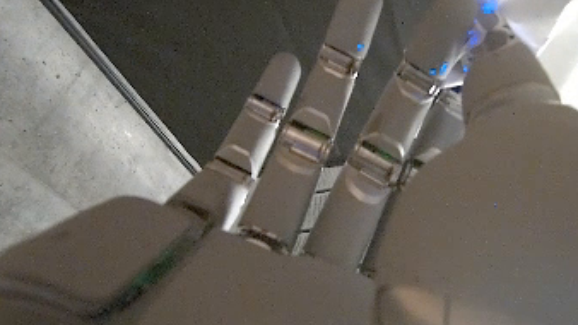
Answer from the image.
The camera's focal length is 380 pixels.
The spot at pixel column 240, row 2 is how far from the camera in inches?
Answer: 27.8
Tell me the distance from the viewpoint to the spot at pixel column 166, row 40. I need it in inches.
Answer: 31.3
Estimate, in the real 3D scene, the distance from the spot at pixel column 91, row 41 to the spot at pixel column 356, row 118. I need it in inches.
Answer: 21.5
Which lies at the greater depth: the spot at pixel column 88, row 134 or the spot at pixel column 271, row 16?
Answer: spot at pixel column 88, row 134
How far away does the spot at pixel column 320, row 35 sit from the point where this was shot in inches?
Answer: 28.7
